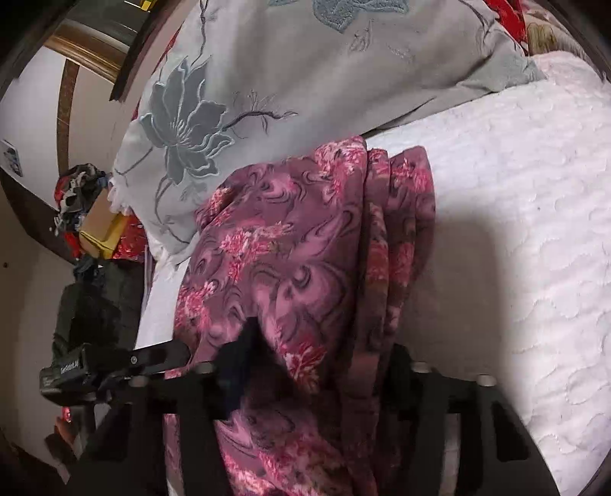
(1) Give me the range from the camera to the point at column 217, row 383. Answer in cm.
Solution: 7.4 cm.
(2) Give me the depth of the point at column 116, row 241. Answer in cm.
Solution: 79.0 cm.
(3) Give me the range from the camera to the point at column 352, row 266. Answer in cm.
Solution: 10.2 cm.
(4) Work out whether the point at column 257, row 219 or the point at column 314, row 416 is the more distant one.
Solution: The point at column 257, row 219.
(5) Where along the depth axis is the point at column 307, row 429, counting from the camera? Answer in cm.
Solution: 8.0 cm.
